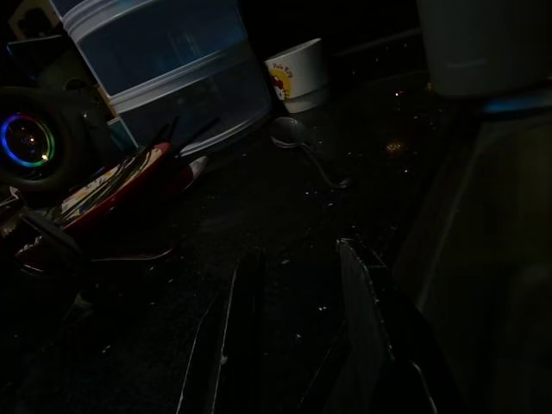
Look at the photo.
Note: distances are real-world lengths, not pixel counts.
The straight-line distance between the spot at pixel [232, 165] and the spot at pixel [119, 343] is 10 in.
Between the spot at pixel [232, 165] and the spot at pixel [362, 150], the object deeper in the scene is the spot at pixel [232, 165].
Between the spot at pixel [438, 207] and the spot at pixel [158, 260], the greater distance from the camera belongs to the spot at pixel [158, 260].
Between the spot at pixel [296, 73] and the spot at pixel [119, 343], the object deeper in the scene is the spot at pixel [296, 73].
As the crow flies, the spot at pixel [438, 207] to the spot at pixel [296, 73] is 13 in.
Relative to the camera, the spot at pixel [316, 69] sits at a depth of 19 in.
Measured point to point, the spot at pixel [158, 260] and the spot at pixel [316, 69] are 14 in apart.
